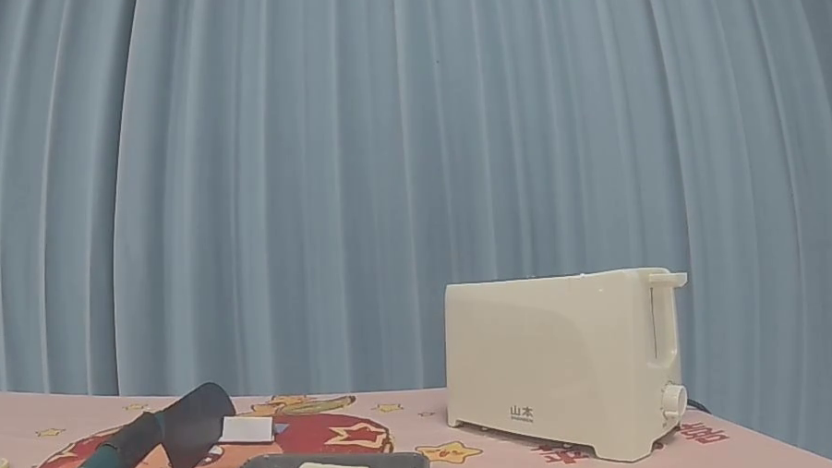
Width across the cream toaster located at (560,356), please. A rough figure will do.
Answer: about 149 mm
